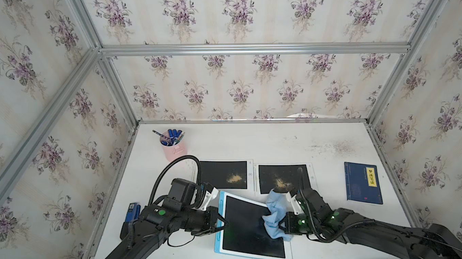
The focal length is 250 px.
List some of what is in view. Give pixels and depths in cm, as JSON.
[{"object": "blue framed drawing tablet", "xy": [242, 234], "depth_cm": 101.5}, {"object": "pink pen cup", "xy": [178, 150], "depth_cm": 101.3}, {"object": "dark blue book", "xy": [363, 185], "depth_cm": 100.3}]
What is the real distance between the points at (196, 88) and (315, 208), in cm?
75.7
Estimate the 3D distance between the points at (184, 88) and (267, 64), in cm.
38.6
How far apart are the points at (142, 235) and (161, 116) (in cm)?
83.3
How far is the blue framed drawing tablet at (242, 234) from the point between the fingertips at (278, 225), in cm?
21.4
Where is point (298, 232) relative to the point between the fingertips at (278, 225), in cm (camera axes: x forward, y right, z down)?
-8.9, 5.0, -0.4
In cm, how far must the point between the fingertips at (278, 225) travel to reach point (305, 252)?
12.7
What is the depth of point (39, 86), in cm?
71.1
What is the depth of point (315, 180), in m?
1.020
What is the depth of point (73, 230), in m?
0.840
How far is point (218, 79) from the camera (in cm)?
111.5
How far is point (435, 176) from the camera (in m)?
0.895
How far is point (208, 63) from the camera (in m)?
1.052
